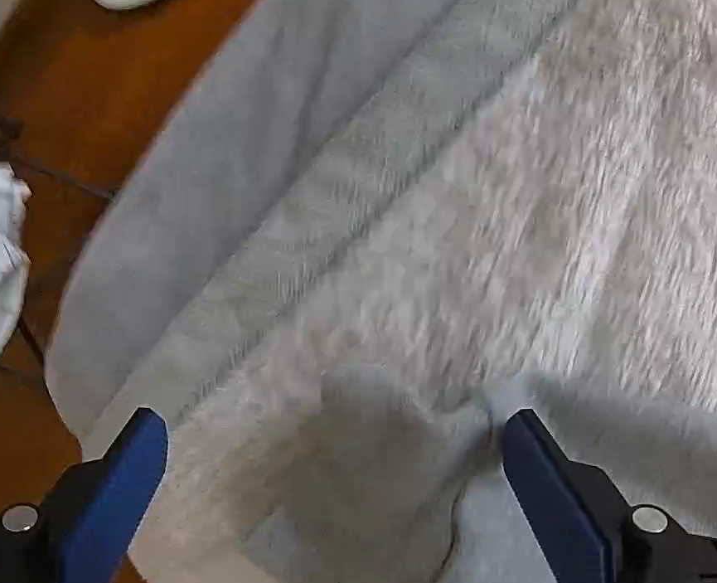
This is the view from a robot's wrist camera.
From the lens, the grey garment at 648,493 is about 15.3 cm away.
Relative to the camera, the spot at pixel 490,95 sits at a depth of 16.6 cm.
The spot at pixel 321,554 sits 19.3 cm from the camera.
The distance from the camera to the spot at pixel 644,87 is 15.1 cm.
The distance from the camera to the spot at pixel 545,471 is 9.7 cm.
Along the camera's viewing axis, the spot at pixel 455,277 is 17.5 cm out.
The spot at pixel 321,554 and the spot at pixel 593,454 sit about 11.6 cm from each other.
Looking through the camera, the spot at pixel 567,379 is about 16.5 cm away.
